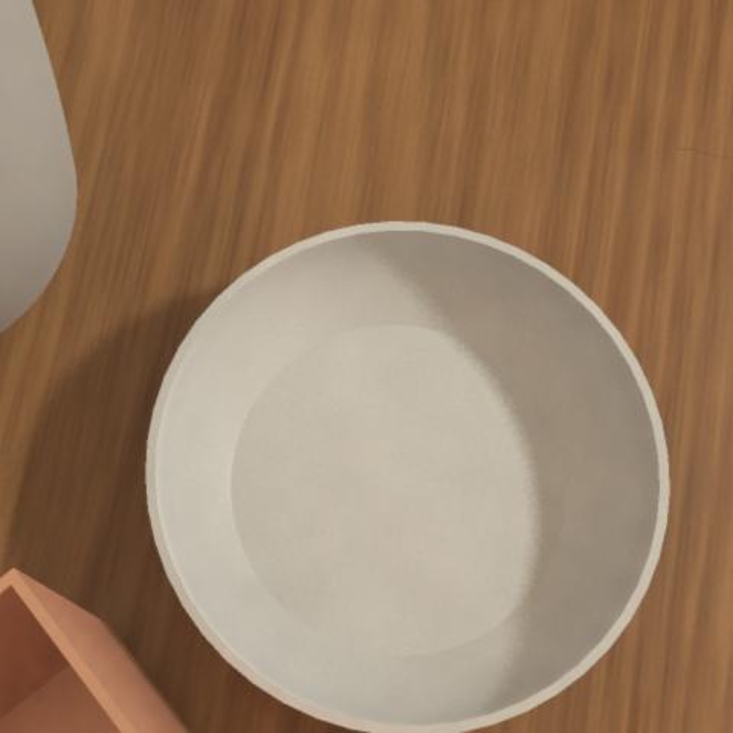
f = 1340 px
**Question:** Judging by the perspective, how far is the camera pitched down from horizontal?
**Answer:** 74 degrees

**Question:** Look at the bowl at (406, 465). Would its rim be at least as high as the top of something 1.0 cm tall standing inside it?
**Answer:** yes

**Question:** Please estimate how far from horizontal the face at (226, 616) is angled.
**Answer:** 52 degrees

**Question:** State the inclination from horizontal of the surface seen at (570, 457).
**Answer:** 31 degrees

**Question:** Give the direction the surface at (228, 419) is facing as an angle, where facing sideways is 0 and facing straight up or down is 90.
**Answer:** 58 degrees

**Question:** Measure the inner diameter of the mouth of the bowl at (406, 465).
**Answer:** 9.1 cm

